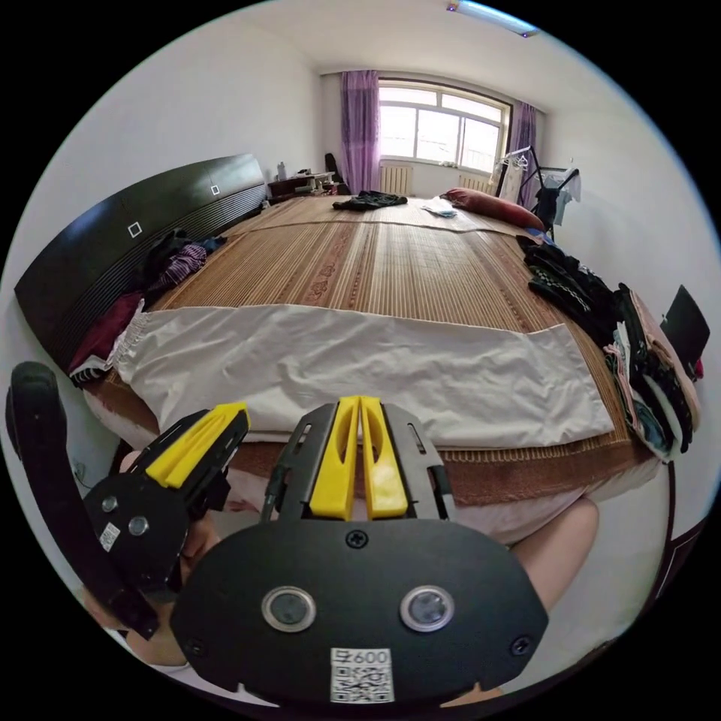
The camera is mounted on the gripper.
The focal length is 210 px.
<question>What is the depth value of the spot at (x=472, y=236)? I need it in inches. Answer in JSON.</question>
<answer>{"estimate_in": 56.8}</answer>
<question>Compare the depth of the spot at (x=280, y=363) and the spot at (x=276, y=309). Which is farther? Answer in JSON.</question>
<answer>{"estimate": "spot at (x=276, y=309)"}</answer>
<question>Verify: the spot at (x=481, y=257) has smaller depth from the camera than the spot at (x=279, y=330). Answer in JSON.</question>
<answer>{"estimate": false}</answer>
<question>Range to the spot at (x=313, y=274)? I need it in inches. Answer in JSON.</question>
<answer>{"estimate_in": 43.4}</answer>
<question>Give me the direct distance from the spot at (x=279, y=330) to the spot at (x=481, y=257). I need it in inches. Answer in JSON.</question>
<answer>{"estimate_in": 55.8}</answer>
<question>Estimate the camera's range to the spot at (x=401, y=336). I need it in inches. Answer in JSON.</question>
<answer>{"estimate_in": 30.0}</answer>
